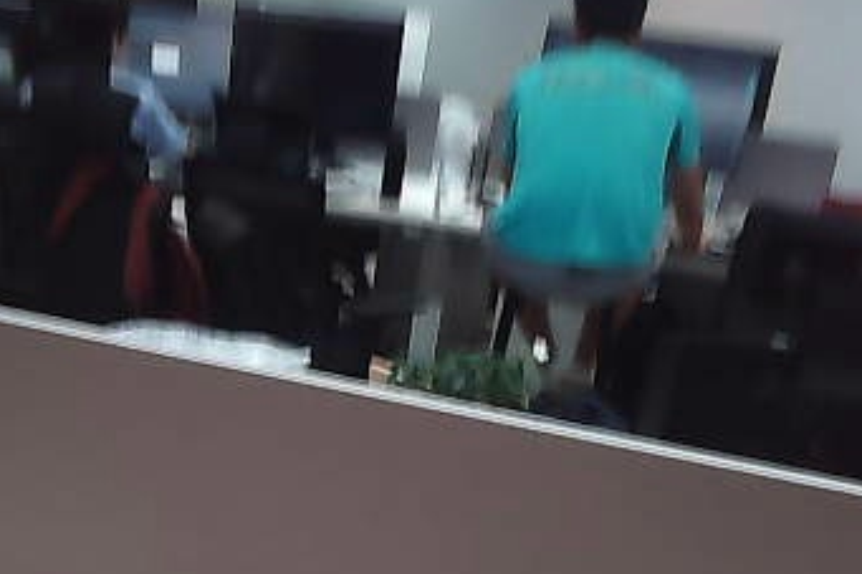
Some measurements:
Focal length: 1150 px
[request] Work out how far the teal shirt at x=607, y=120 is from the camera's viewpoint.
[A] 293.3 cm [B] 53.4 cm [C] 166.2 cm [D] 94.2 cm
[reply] [A]
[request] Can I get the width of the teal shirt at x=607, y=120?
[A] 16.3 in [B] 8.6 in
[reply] [A]
